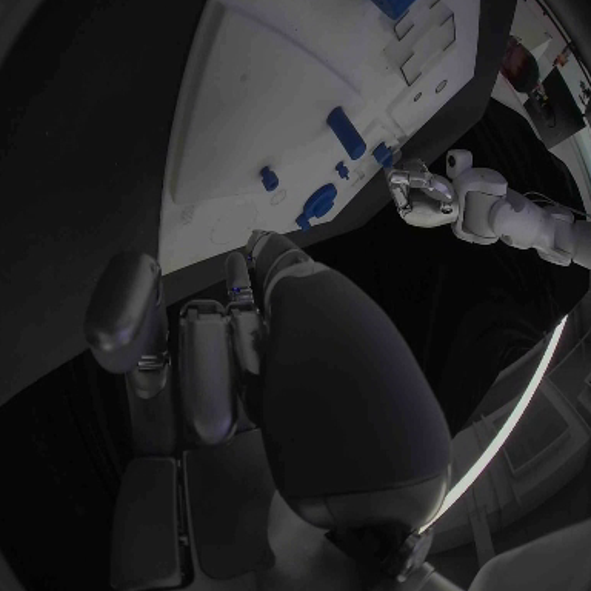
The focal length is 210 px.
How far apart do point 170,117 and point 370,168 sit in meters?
0.332

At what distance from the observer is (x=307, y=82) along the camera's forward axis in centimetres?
10.9

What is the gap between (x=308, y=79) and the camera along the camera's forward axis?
107 mm

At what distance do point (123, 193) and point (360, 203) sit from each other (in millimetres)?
537

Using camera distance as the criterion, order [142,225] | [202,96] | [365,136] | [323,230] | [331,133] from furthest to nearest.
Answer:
[323,230]
[365,136]
[331,133]
[142,225]
[202,96]

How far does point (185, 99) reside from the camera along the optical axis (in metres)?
0.085

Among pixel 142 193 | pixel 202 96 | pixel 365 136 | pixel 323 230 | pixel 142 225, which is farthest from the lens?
pixel 323 230

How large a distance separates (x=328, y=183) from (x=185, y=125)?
0.238m

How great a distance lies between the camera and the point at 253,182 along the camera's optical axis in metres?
0.166

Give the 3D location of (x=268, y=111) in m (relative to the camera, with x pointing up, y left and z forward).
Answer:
(0.096, 0.017, 0.114)

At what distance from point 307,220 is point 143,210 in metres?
0.250

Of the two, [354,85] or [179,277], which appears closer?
[354,85]

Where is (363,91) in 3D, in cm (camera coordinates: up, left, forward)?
(15.7, -6.7, 15.6)

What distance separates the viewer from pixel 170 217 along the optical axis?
15.1cm

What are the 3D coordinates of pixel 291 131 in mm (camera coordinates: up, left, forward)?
(102, 2, 141)

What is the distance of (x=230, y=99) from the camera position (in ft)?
0.297

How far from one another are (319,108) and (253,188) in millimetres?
78

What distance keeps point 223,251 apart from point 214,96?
0.198 m

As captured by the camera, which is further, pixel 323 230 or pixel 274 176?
pixel 323 230

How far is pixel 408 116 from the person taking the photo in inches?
8.79

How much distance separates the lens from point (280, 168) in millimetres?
174

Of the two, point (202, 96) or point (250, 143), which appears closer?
point (202, 96)

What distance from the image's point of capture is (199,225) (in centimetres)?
18.8
